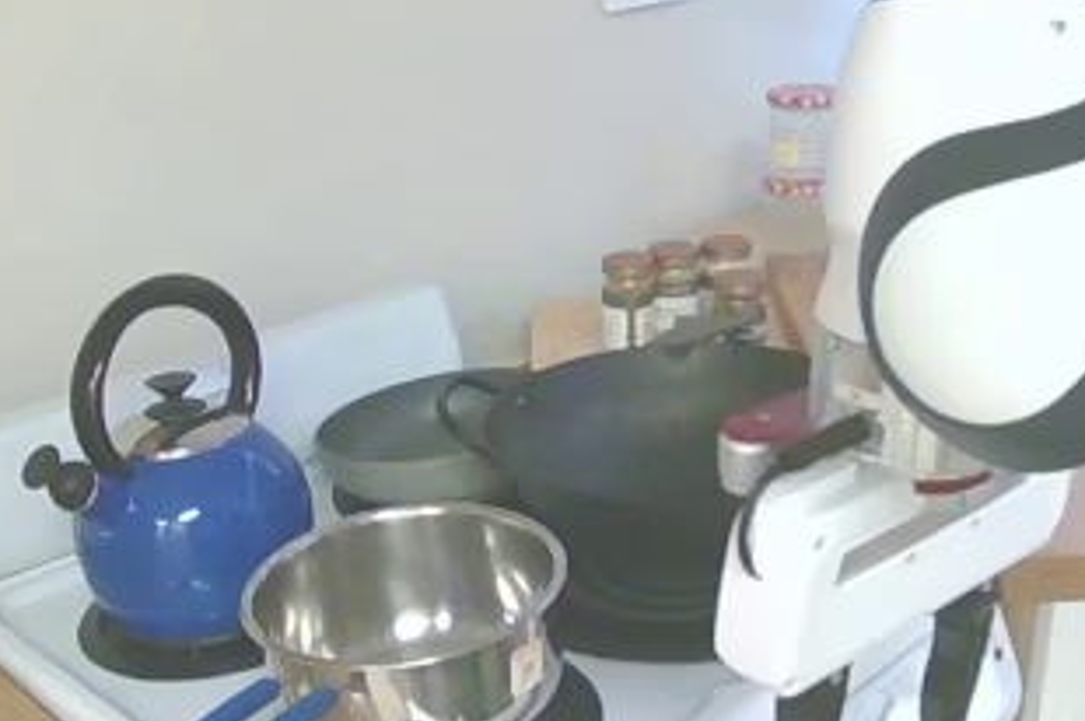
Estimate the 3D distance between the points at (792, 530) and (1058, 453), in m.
0.12
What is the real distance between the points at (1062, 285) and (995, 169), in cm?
3.7
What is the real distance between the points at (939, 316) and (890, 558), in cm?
17.7
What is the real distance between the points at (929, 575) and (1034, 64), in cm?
20.8
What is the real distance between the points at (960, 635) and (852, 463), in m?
0.14
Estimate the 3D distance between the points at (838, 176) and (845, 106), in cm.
2.5
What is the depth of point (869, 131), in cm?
48.6
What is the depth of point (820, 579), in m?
0.51
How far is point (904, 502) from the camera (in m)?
0.53
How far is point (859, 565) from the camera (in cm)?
52.4
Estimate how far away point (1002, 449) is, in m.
0.40
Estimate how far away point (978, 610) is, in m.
0.61
